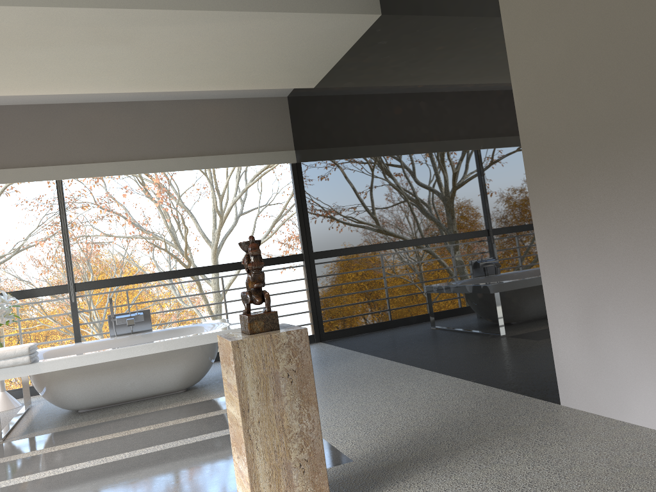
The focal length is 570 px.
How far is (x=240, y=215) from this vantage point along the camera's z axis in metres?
20.9

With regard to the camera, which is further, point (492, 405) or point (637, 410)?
point (492, 405)

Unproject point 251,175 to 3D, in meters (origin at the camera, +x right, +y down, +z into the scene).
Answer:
(-1.19, -1.00, 8.79)

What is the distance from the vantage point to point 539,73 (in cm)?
292

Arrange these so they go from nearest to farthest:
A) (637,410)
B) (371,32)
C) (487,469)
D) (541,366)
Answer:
(487,469) → (637,410) → (541,366) → (371,32)

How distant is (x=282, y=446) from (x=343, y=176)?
12.3 ft

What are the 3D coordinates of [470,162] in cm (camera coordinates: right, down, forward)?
(89, -49, 356)

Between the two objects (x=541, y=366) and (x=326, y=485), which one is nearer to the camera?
(x=326, y=485)

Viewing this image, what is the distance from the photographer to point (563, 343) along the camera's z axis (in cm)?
298

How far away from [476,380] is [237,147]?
407 centimetres

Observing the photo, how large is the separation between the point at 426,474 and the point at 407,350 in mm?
2324

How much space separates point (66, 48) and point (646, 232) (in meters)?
4.03

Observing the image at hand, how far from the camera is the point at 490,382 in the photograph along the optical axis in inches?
143

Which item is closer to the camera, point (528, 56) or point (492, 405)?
point (528, 56)

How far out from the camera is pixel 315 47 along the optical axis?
4.90m

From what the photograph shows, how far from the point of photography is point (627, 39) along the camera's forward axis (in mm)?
2408

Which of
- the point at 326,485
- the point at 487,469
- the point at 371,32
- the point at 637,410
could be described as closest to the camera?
the point at 326,485

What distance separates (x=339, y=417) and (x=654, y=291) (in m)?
1.85

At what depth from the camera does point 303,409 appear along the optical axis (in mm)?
2091

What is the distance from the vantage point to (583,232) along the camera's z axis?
2758 mm

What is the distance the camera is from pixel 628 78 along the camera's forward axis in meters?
2.43

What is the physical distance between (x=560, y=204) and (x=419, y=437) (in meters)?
1.38

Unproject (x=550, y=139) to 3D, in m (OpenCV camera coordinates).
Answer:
(1.13, -0.51, 2.89)
